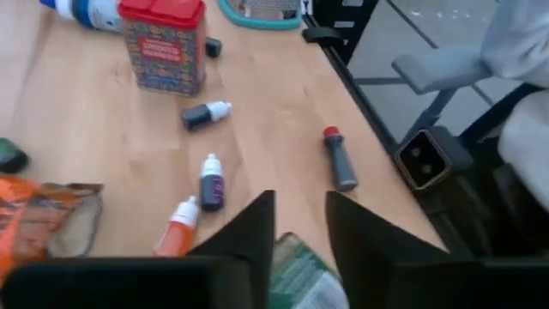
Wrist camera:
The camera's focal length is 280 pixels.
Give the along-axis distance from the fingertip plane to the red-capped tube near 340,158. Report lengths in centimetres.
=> 13.9 centimetres
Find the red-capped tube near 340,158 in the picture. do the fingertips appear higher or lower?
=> lower
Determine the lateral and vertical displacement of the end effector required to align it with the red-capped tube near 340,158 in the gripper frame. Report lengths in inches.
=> right 1.8 inches, down 1.2 inches
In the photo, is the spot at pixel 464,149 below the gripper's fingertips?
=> no
